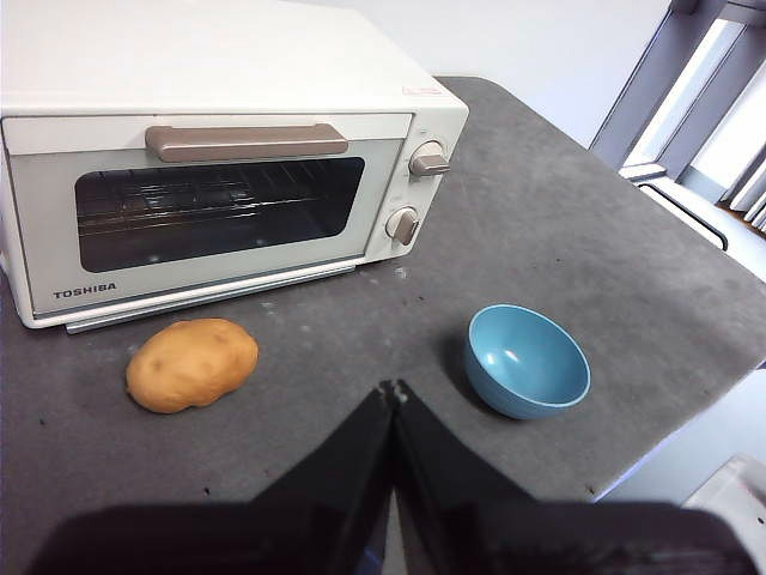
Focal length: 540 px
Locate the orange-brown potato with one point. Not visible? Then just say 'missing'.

(193, 363)

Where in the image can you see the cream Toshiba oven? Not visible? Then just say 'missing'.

(217, 180)

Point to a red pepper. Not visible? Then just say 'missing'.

missing

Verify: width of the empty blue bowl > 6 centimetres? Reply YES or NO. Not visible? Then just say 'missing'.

YES

